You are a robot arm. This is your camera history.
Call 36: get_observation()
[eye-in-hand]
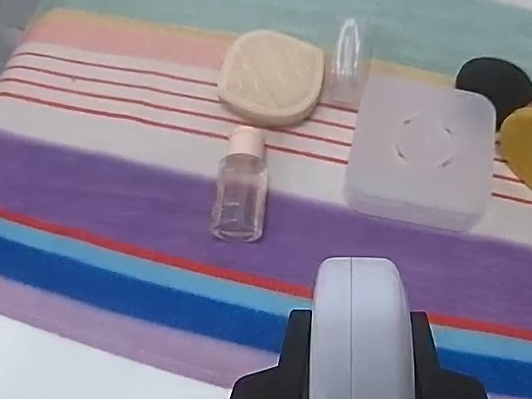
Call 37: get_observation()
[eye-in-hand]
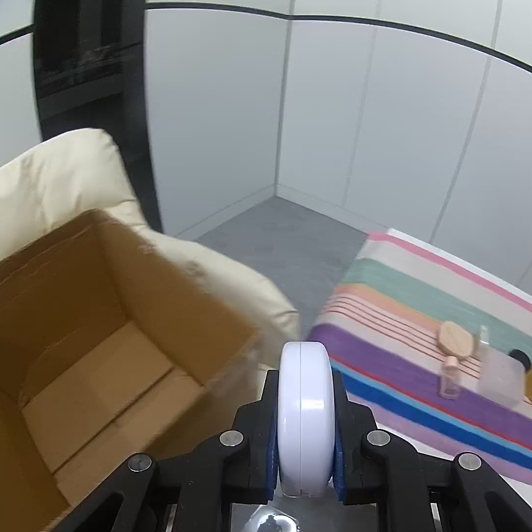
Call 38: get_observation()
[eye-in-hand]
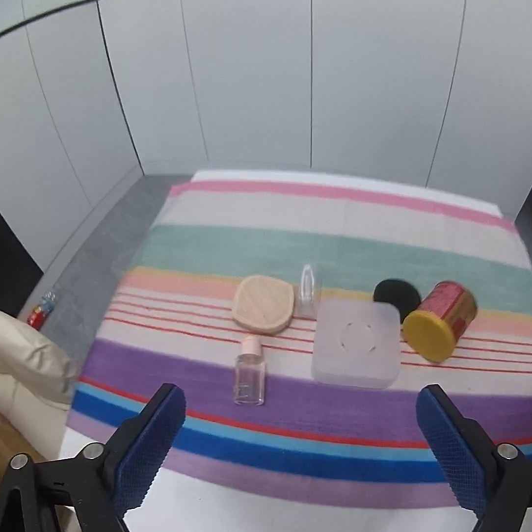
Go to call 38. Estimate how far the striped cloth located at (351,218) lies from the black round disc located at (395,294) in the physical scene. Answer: Roughly 143 mm.
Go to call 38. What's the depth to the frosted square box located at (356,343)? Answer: Maybe 266 mm.
